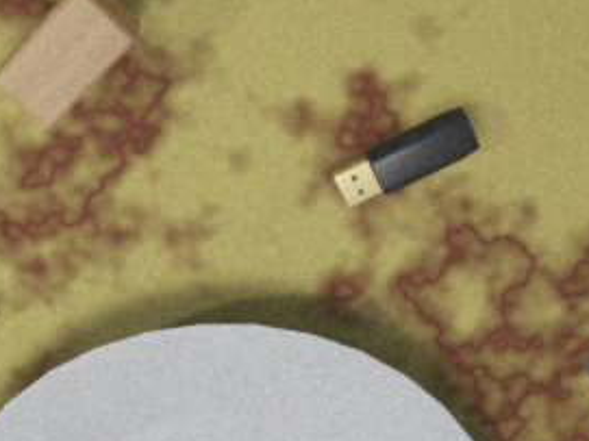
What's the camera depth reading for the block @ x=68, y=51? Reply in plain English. 31.7 cm.
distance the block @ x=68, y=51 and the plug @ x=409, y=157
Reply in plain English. I get 11.2 cm.
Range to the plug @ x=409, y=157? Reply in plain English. Roughly 35.6 cm from the viewpoint.
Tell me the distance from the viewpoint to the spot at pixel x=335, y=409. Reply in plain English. Close to 38.6 cm.
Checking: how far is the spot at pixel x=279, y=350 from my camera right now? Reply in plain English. 36.6 cm, roughly.
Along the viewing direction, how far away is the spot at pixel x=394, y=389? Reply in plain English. It's about 37.4 cm away.
